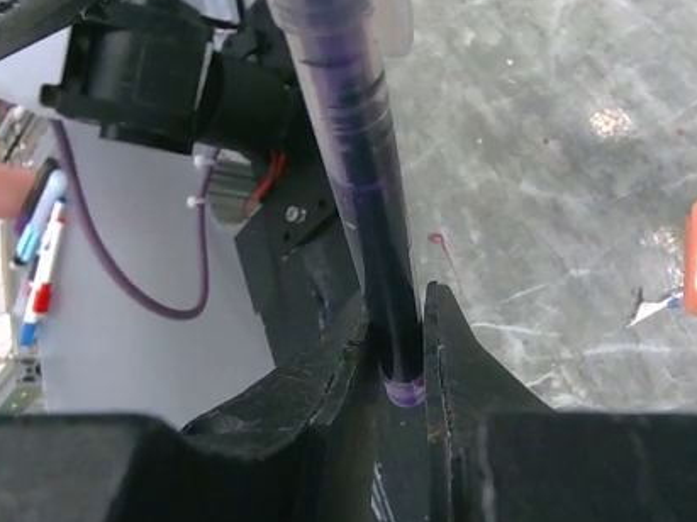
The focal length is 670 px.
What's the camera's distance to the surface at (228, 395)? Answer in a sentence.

I'd estimate 50.2 cm.

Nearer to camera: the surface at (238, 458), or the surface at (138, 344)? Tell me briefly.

The surface at (238, 458), I think.

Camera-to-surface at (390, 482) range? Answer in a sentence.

That's 4.7 cm.

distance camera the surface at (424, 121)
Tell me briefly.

Depth: 38.2 cm.

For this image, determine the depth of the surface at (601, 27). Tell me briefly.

Approximately 30.0 cm.

